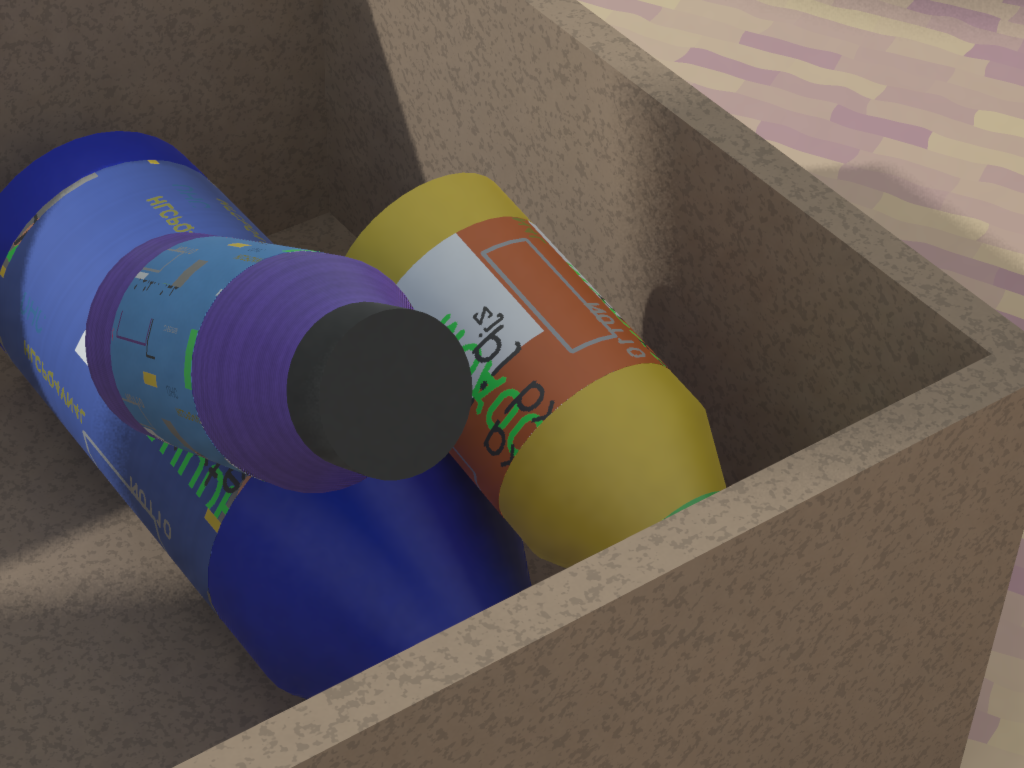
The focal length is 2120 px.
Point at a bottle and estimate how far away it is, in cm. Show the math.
Position in the image: (276, 362)
Edge pixels: (256, 477), (301, 249)
Size in pixels = sqrt((301 - 256)**2 + (477 - 249)**2) = 232 px
Real size ~ 4.2 cm
Distance from the camera = focal length * real size / size in pixels = 2120 * 4.2 / 232 = 38.4 cm
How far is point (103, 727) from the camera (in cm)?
47.3
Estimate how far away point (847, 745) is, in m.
0.43
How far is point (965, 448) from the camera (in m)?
0.39
